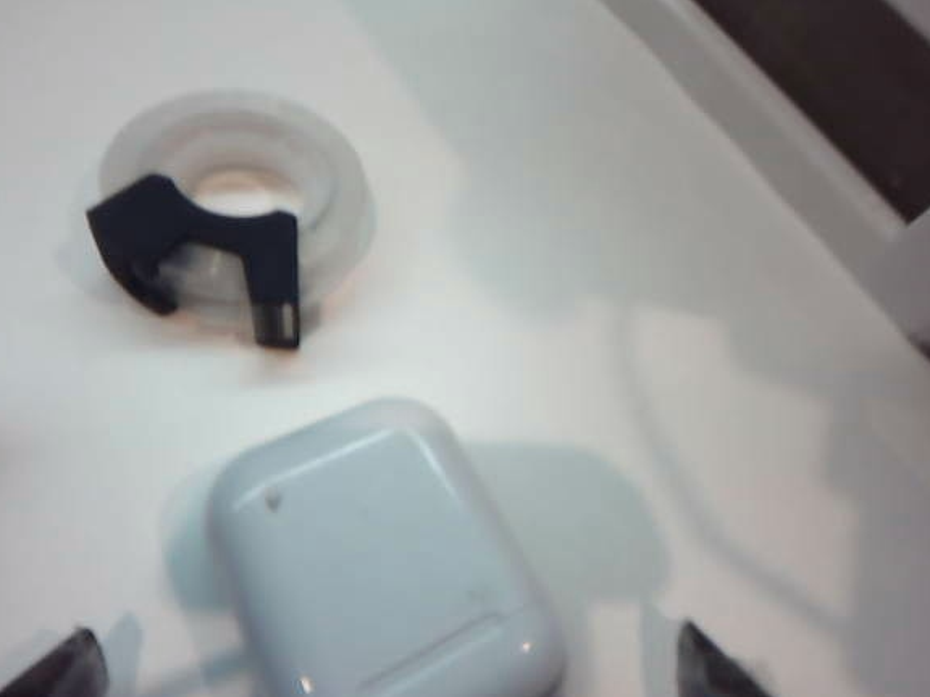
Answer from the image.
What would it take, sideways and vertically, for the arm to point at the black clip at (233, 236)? left by 32 mm, up by 35 mm
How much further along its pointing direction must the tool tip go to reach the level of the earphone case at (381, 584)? about 11 mm
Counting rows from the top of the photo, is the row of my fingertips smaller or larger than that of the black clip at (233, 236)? larger
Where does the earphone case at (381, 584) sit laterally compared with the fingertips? left by 2 mm
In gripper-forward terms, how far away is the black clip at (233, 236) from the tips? about 60 mm
